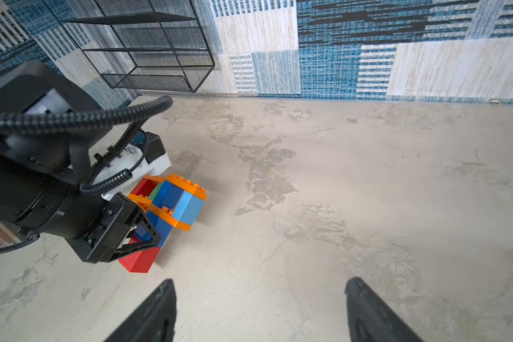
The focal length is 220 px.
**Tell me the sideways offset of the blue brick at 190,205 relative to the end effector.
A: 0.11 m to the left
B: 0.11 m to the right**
A

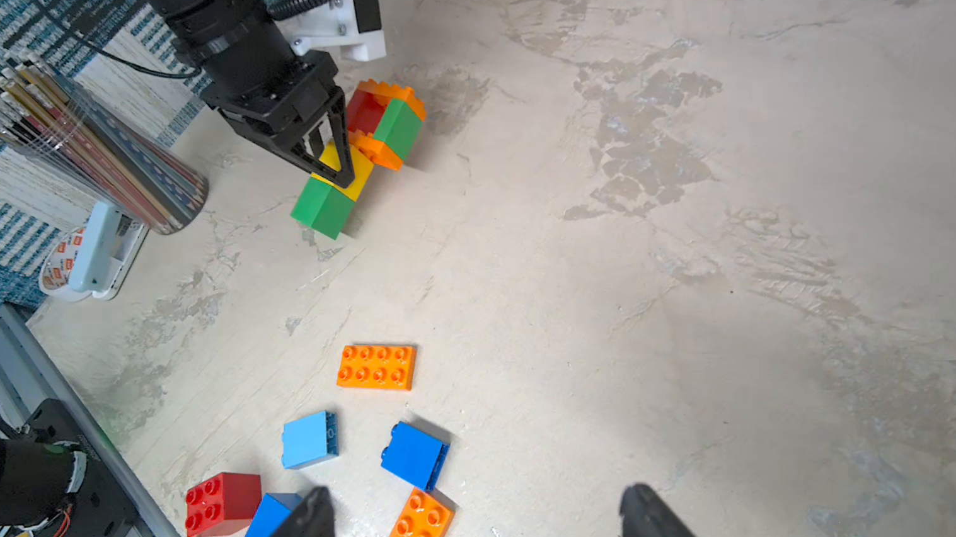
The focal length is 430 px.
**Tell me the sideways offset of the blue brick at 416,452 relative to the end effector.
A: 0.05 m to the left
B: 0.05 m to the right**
A

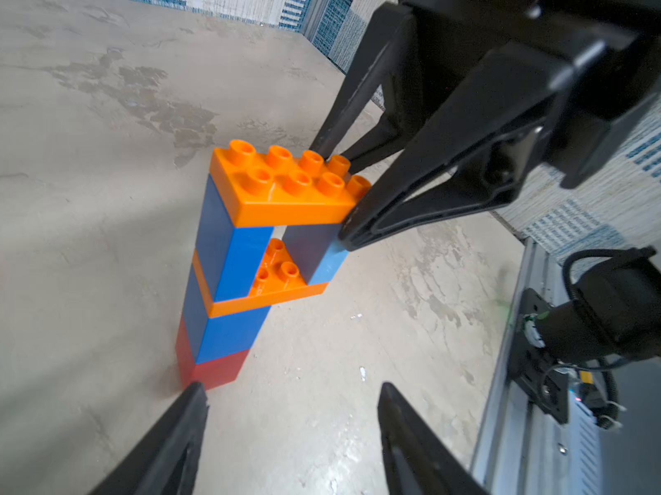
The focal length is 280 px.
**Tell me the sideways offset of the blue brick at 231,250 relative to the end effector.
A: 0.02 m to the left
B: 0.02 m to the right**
A

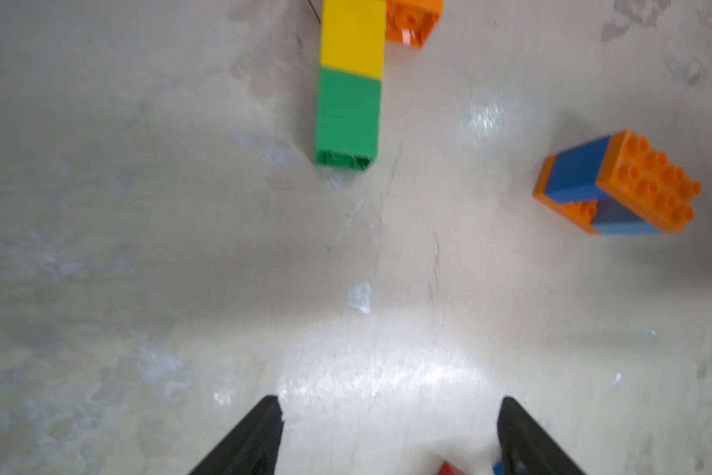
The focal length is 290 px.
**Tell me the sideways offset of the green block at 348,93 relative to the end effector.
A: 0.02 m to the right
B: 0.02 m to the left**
B

